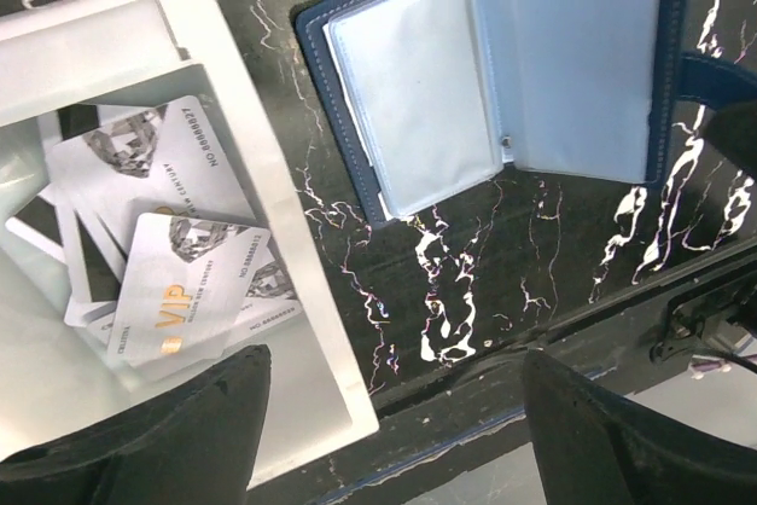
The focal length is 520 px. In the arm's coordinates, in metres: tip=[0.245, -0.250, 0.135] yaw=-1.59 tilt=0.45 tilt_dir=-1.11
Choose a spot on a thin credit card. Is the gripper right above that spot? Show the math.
Thin credit card: at (194, 256)
Where the gripper would land: (292, 182)
Error right in the picture ≈ -0.048 m
Error up in the picture ≈ -0.019 m
Picture right, in the arm's axes = (cos(yaw), sin(yaw)) = (cos(-1.59), sin(-1.59)) = (-0.019, -1.000)
Picture up, in the arm's axes = (-sin(yaw), cos(yaw)) = (1.000, -0.019)
Move = error right × picture right + error up × picture up = -0.048 × (-0.019, -1.000) + (-0.019) × (1.000, -0.019) = (-0.018, 0.048) m
New position = tip + move = (0.245, -0.250) + (-0.018, 0.048) = (0.227, -0.202) m
Distance to move = √((-0.018)² + 0.048²) = 0.051 m
Lined up (within 0.02 m)? 0.051 ≥ 0.02, so no
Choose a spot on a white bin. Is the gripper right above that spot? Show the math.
White bin: at (10, 383)
Where the gripper would land: (292, 182)
Error right in the picture ≈ -0.134 m
Error up in the picture ≈ -0.061 m
Picture right, in the arm's axes = (cos(yaw), sin(yaw)) = (cos(-1.59), sin(-1.59)) = (-0.019, -1.000)
Picture up, in the arm's axes = (-sin(yaw), cos(yaw)) = (1.000, -0.019)
Move = error right × picture right + error up × picture up = -0.134 × (-0.019, -1.000) + (-0.061) × (1.000, -0.019) = (-0.058, 0.135) m
New position = tip + move = (0.245, -0.250) + (-0.058, 0.135) = (0.187, -0.115) m
Distance to move = √((-0.058)² + 0.135²) = 0.147 m
Lined up (within 0.02 m)? 0.147 ≥ 0.02, so no
